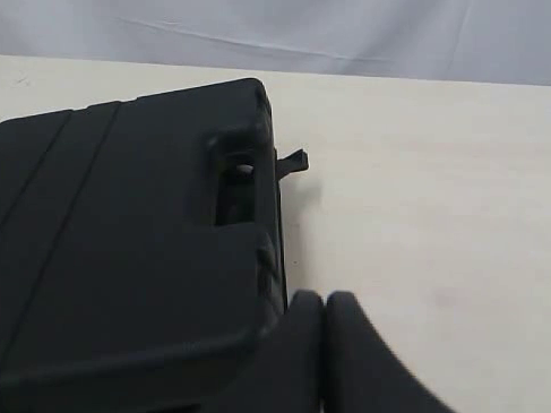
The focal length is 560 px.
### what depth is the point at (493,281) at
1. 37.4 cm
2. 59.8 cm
1. 37.4 cm

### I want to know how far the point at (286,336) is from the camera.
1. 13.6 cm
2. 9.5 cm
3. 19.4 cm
2. 9.5 cm

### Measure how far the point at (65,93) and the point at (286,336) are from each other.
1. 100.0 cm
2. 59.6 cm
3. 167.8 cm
2. 59.6 cm

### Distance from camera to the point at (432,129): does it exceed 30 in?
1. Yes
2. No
2. No

